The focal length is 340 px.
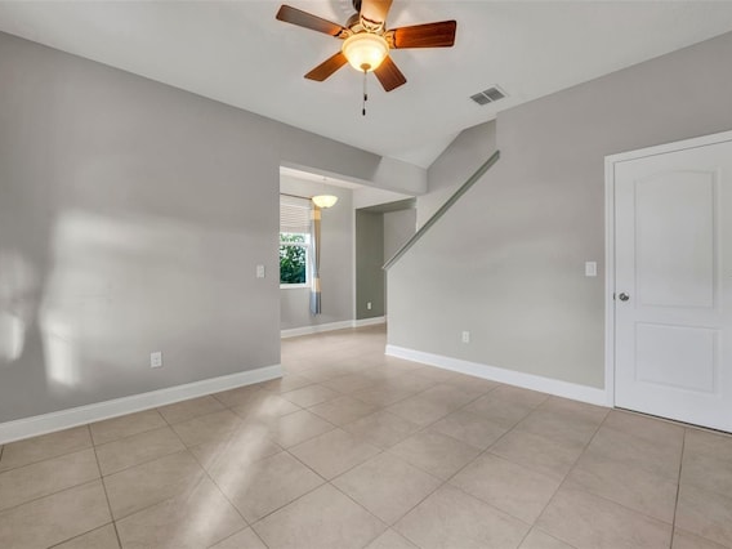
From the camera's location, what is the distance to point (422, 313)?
426cm

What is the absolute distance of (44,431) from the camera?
2.43 m

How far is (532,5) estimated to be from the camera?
6.94 feet

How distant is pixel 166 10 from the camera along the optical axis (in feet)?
7.00

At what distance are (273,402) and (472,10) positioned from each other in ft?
10.8

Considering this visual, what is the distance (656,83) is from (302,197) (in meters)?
4.90

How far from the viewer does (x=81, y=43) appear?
7.98ft

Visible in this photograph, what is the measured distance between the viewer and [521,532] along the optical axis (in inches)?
60.0

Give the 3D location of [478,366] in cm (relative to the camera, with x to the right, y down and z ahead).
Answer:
(123, 101, 370)

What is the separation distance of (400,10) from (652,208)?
94.8 inches

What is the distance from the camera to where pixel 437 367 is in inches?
158

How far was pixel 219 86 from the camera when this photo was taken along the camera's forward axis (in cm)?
301

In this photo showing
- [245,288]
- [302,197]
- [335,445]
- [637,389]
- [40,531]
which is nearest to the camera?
[40,531]

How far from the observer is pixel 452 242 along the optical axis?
3.95 meters

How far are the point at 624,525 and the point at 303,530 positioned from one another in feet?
4.86

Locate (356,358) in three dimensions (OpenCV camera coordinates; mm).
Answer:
(-126, 1111, 4452)

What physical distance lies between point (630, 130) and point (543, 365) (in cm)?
215

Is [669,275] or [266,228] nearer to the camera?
[669,275]

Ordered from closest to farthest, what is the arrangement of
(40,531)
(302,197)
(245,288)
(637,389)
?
(40,531) → (637,389) → (245,288) → (302,197)

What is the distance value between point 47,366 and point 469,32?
151 inches

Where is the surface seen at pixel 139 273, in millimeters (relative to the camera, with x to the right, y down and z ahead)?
(-1909, -5, 2845)

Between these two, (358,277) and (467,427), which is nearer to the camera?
(467,427)

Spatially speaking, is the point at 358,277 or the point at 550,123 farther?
the point at 358,277
